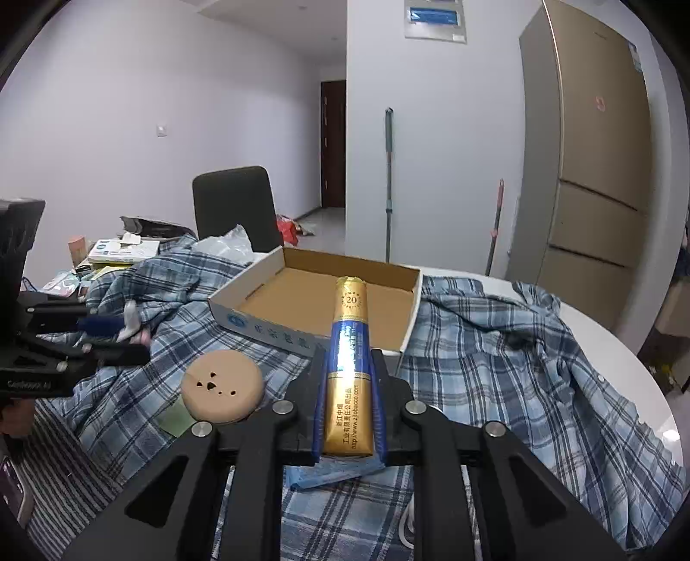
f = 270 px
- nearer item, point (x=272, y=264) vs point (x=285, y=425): Point (x=285, y=425)
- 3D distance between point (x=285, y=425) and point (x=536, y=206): 122.8 cm
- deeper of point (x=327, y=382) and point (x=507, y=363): Point (x=507, y=363)
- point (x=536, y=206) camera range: 87.3 cm
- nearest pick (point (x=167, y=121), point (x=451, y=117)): Point (x=451, y=117)
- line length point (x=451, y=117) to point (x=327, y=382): 140.6 cm
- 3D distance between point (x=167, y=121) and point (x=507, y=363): 217.8 cm
